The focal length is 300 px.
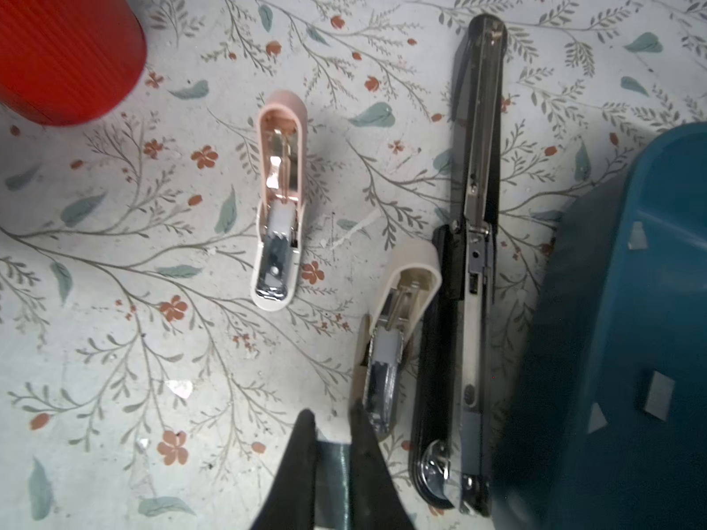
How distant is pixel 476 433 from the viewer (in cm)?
15.1

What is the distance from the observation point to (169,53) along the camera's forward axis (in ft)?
0.674

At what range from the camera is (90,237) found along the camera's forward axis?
0.588ft

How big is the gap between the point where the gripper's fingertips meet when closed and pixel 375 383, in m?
0.072

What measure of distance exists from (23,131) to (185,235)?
134 millimetres

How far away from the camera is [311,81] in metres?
0.213

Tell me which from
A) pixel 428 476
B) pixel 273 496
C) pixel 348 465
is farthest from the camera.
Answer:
pixel 428 476

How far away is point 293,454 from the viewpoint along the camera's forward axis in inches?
2.91

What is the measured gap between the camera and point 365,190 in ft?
0.667

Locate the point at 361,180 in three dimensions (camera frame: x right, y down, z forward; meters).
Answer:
(0.004, -0.054, 0.204)

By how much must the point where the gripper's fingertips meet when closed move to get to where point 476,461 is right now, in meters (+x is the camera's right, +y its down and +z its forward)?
(0.065, 0.039, 0.051)

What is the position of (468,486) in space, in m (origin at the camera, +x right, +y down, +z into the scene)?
(0.053, 0.096, 0.143)

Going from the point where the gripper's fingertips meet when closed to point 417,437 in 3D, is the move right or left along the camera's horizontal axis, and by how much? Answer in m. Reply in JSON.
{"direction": "right", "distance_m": 0.043}

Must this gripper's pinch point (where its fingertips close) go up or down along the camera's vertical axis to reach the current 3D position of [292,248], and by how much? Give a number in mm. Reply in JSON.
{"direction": "up", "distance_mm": 58}

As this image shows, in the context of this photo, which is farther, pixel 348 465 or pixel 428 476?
pixel 428 476

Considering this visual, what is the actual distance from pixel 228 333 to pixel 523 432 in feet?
0.564

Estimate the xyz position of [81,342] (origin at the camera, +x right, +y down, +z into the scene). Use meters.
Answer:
(-0.164, 0.044, 0.169)

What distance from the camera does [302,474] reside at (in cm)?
6.8

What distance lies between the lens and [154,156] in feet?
0.631

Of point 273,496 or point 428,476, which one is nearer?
point 273,496

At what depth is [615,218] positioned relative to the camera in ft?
0.484

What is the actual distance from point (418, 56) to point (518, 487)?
0.260m

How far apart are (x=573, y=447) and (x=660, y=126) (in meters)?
0.242

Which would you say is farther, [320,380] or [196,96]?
[196,96]

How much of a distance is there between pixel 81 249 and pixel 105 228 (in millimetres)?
19

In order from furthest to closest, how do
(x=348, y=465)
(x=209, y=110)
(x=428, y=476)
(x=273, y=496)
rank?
(x=209, y=110) > (x=428, y=476) > (x=348, y=465) > (x=273, y=496)

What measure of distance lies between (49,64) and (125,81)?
0.041 m
